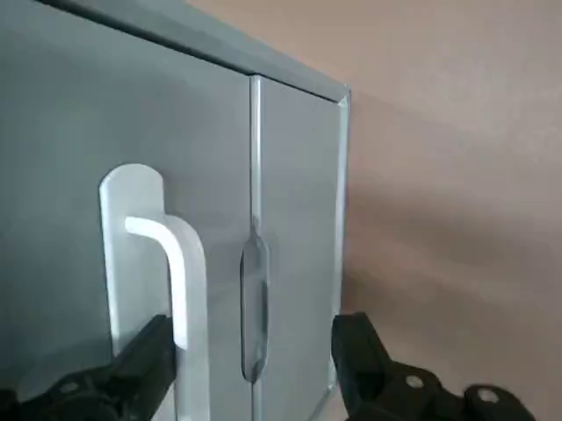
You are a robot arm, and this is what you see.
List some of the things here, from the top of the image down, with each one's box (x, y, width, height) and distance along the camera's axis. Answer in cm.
gray metal cabinet: [0, 0, 348, 421], 20.0 cm
white door handle: [100, 164, 110, 257], 15.0 cm

